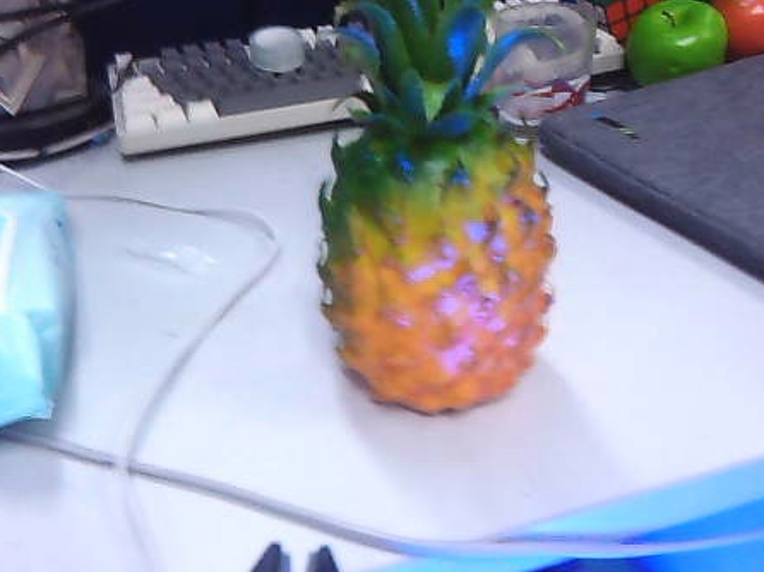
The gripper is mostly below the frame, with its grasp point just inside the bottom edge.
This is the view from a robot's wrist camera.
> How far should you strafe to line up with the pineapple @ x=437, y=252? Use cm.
Right 3.1 cm.
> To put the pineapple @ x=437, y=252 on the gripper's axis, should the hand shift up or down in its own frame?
Down.
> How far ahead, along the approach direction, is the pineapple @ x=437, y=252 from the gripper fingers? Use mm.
192 mm.
